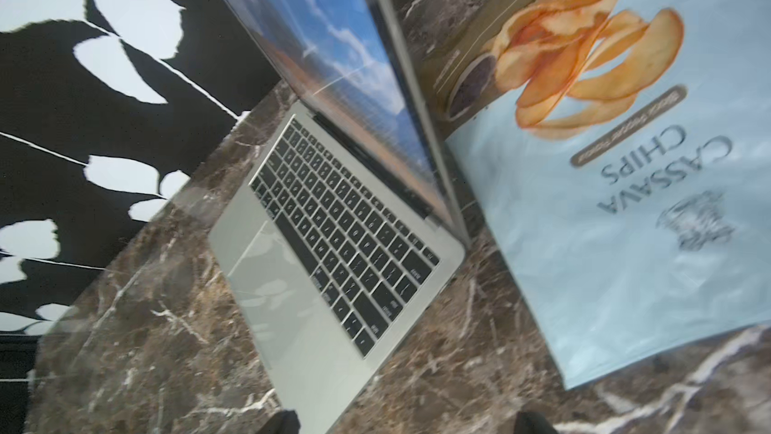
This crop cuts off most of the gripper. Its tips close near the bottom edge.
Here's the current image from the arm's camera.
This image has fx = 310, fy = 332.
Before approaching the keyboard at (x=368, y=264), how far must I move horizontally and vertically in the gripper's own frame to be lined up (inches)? The gripper should go 1.3 in left and 1.9 in down.
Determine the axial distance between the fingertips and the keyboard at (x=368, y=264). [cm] About 18.1 cm along the axis.
